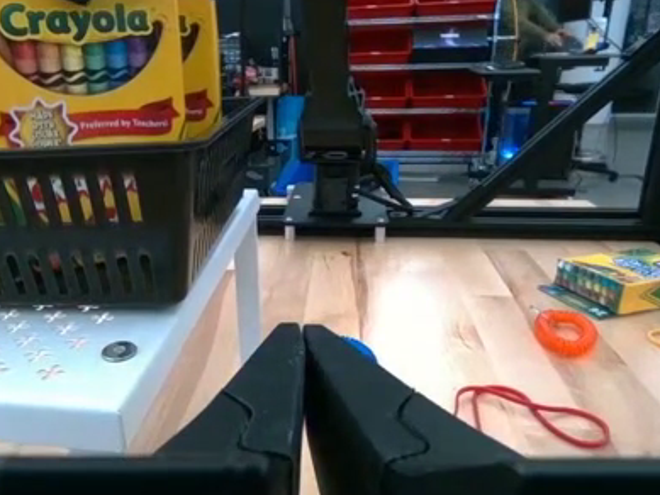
Please report the distance between the lens and the black basket at pixel <31, 221>.
[A] 0.104 meters [B] 0.147 meters
Answer: B
Please report the distance between the lens and point <58, 361>.
[A] 0.139 meters [B] 0.295 meters
Answer: A
Please report the distance between the lens and point <321, 302>.
[A] 0.718 meters [B] 0.349 meters [C] 0.500 meters [D] 1.030 meters
Answer: C
